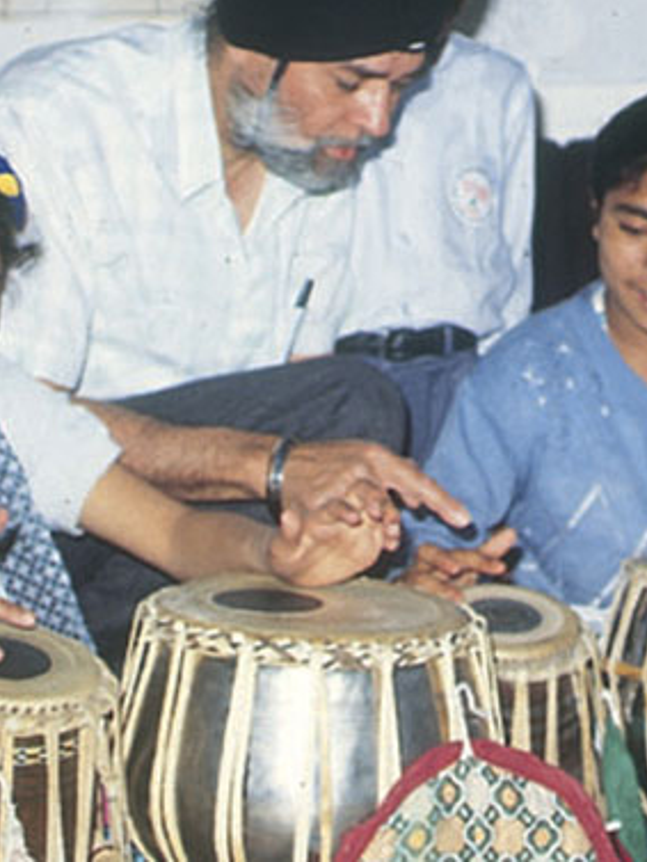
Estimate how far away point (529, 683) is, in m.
1.805
